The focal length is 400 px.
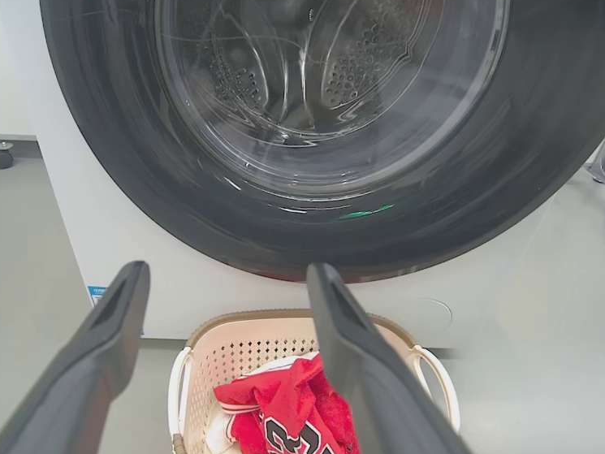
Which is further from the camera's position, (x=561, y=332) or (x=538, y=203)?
(x=561, y=332)

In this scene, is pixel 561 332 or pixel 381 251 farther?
pixel 561 332

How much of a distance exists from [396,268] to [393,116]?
15.9cm

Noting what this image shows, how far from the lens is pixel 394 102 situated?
43.1 cm

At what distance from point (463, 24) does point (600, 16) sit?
10.1cm

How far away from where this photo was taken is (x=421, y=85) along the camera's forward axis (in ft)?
1.369

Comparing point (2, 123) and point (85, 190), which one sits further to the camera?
point (2, 123)

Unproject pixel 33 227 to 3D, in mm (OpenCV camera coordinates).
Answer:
(-599, 2, 801)

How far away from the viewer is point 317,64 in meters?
0.414

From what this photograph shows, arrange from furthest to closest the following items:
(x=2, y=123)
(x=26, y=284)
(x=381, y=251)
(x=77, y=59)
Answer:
(x=2, y=123) > (x=26, y=284) > (x=381, y=251) > (x=77, y=59)

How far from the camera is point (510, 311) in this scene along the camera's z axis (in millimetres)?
771

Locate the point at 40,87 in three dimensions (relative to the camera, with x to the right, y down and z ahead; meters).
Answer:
(-0.254, -0.137, 0.351)

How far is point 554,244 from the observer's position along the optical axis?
38.06 inches

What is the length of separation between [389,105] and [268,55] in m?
0.135

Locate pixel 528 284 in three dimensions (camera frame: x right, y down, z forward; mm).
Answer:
(431, 114, 840)

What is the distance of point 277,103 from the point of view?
16.97 inches

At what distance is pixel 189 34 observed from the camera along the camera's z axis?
1.216 feet

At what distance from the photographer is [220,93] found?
0.410 meters

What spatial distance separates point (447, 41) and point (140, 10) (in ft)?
0.919

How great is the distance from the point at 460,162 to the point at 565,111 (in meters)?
0.086

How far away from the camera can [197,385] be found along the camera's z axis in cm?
45.9

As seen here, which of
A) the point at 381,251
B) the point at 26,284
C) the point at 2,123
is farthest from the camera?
the point at 2,123

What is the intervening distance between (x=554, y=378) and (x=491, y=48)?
0.525 m
